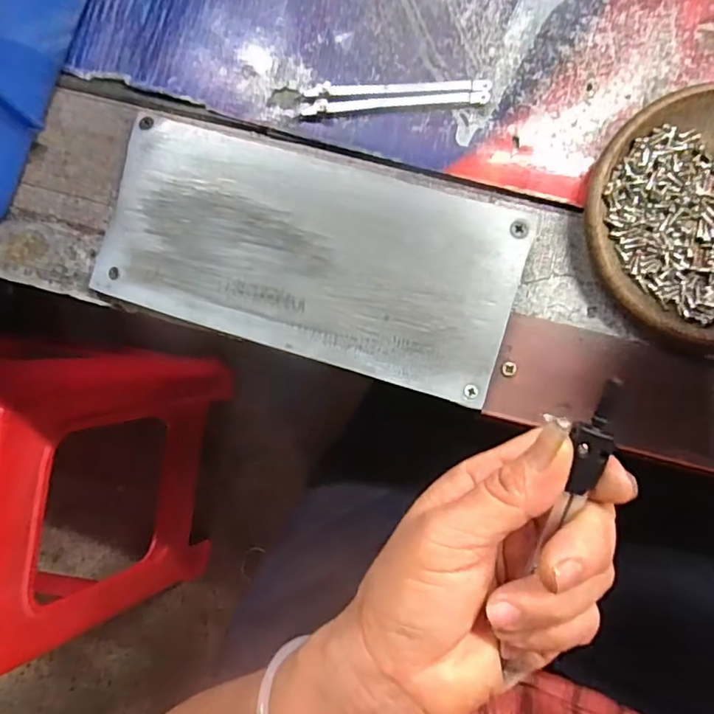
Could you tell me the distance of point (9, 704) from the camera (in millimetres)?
880

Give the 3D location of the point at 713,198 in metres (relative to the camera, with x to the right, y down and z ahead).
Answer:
(0.164, -0.073, 0.252)

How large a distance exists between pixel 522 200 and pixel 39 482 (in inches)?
18.75

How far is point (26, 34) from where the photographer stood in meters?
0.249

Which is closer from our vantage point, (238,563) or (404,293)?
(404,293)

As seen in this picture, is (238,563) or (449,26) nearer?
(449,26)

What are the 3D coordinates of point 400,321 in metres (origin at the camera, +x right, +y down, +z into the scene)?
(0.021, -0.016, 0.257)

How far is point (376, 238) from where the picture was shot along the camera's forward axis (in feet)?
0.856

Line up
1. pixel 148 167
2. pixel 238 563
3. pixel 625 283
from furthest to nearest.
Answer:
pixel 238 563 → pixel 148 167 → pixel 625 283

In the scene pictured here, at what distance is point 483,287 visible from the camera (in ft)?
0.840

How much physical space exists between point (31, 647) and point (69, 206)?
45.2 cm

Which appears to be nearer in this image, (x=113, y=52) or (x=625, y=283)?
(x=625, y=283)

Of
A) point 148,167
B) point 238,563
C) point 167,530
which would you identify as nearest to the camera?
point 148,167

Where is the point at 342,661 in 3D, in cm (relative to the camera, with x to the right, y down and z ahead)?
(-0.6, 11.7, 21.1)

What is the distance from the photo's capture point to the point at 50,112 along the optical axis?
0.282m

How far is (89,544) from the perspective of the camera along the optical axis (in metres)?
0.898

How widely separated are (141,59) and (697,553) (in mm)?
434

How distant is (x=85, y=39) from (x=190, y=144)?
0.280 ft

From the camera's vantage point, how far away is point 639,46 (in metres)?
0.266

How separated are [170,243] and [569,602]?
0.752ft

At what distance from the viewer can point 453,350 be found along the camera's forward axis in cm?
25.4

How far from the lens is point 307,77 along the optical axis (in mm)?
276

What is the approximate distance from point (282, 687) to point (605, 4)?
35.1 centimetres
